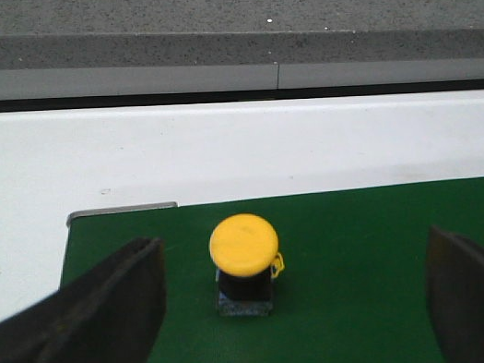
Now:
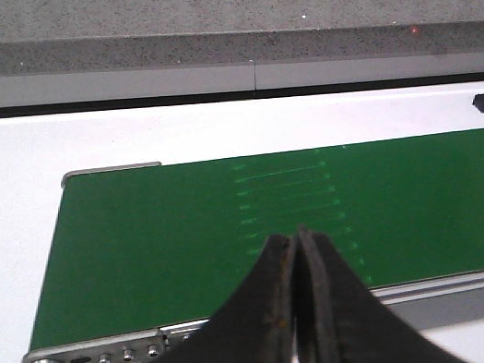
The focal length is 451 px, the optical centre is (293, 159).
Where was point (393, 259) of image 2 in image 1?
[432, 345]
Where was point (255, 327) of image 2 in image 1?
on the gripper
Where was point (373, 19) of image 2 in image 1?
[417, 21]
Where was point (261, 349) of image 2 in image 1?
on the gripper
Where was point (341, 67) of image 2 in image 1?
[374, 70]
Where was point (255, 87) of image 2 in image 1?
[278, 86]
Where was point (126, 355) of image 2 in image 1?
out of view
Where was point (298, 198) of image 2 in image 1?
[327, 257]
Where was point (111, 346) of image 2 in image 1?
out of view
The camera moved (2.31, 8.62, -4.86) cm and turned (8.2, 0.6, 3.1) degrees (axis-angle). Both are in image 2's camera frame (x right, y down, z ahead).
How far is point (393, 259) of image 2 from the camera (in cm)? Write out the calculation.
Same point in image 1: (432, 345)
Lens distortion: small
Without the rotation = (432, 345) rotated by (-8.2, -0.6, -3.1) degrees = (449, 416)
Disparity in y = 416 − 259 = 157 px
Pixels from centre = 416 − 159 = 257 px
Depth = (focal length × move down − pixels from centre × move ahead) / disparity = (451 × 8.62 − 257 × (-4.86)) / 157 = (3887.62 − (-1249.02)) / 157 = 5136.64 / 157 = 32.7 cm
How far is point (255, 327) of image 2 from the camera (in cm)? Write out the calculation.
Same point in image 1: it moves with the camera, so can't triangulate
Depth ≈ 7.2 cm
